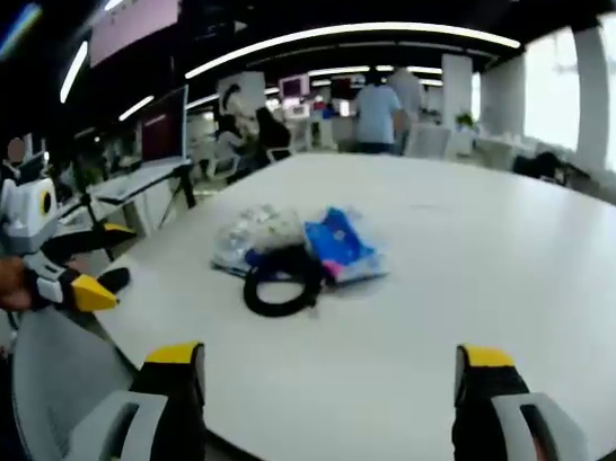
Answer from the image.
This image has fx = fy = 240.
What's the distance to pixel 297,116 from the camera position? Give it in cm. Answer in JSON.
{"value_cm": 344.2}

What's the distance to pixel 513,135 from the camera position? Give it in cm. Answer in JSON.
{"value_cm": 233.5}

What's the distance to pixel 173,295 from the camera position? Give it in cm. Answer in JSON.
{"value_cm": 34.1}

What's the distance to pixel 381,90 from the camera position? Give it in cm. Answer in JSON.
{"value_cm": 214.6}

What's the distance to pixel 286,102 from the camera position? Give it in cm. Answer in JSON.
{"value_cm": 344.6}

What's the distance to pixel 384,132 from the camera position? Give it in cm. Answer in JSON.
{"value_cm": 233.9}

